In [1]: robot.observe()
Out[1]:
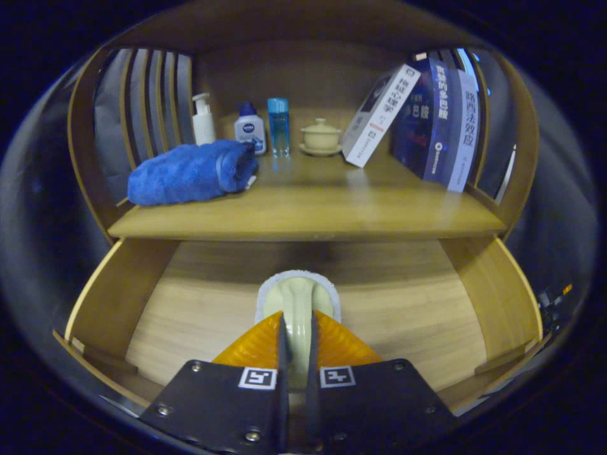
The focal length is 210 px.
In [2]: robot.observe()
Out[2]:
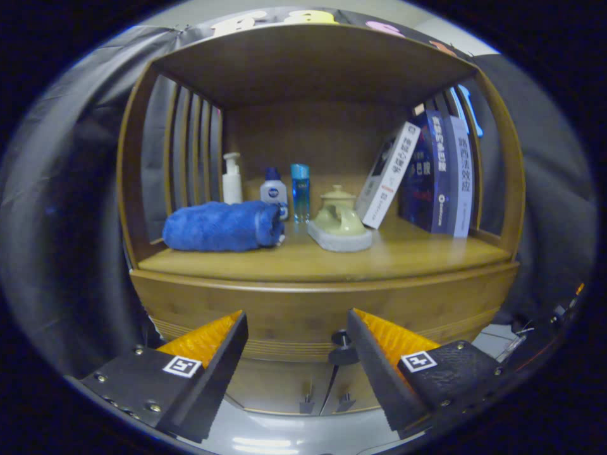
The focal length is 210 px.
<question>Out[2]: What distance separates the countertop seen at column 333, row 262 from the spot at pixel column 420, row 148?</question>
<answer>325 mm</answer>
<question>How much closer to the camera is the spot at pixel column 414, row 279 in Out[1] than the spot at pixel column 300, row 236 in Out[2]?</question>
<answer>84 mm</answer>
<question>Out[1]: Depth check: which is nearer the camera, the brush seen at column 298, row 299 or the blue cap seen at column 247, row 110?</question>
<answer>the brush</answer>
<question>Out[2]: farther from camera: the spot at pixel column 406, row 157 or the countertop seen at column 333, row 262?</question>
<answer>the spot at pixel column 406, row 157</answer>
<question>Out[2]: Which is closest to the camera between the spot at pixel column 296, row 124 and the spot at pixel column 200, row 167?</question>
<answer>the spot at pixel column 200, row 167</answer>
